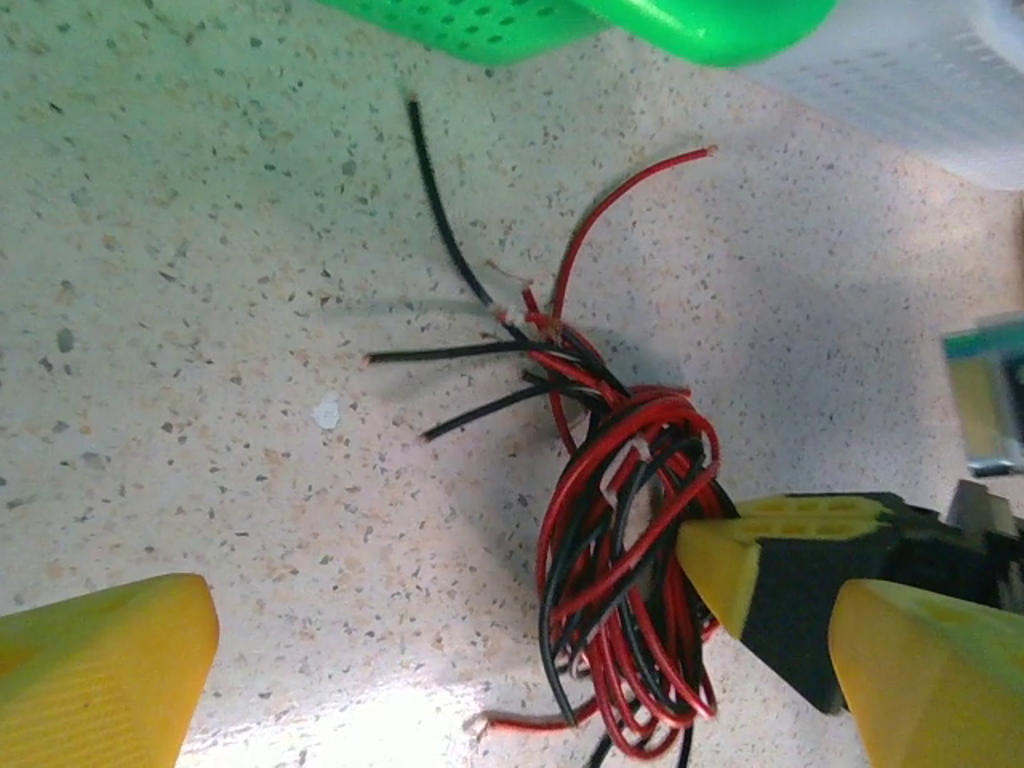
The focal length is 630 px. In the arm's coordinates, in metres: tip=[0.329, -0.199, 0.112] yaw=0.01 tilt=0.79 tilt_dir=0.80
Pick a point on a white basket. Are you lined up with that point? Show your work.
White basket: pixel (925, 76)
Going straight down, the gripper lands at: (320, 522)
Error right in the picture ≈ 0.196 m
Error up in the picture ≈ 0.155 m
Picture right, in the arm's axes = (cos(yaw), sin(yaw)) = (cos(0.01), sin(0.01)) = (1.000, 0.010)
Picture up, in the arm's axes = (-sin(yaw), cos(yaw)) = (-0.010, 1.000)
Move = error right × picture right + error up × picture up = 0.196 × (1.000, 0.010) + 0.155 × (-0.010, 1.000) = (0.194, 0.157) m
Goal = tip + move = (0.329, -0.199) + (0.194, 0.157) = (0.523, -0.042) m
Distance to move = √(0.194² + 0.157²) = 0.250 m
Lined up (within 0.02 m)? 0.250 ≥ 0.02, so no
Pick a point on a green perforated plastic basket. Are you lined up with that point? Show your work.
Green perforated plastic basket: pixel (477, 31)
Going straight down, the gripper lands at: (320, 522)
Error right in the picture ≈ 0.029 m
Error up in the picture ≈ 0.134 m
Picture right, in the arm's axes = (cos(yaw), sin(yaw)) = (cos(0.01), sin(0.01)) = (1.000, 0.010)
Picture up, in the arm's axes = (-sin(yaw), cos(yaw)) = (-0.010, 1.000)
Move = error right × picture right + error up × picture up = 0.029 × (1.000, 0.010) + 0.134 × (-0.010, 1.000) = (0.028, 0.134) m
Goal = tip + move = (0.329, -0.199) + (0.028, 0.134) = (0.357, -0.065) m
Distance to move = √(0.028² + 0.134²) = 0.137 m
Lined up (within 0.02 m)? 0.137 ≥ 0.02, so no
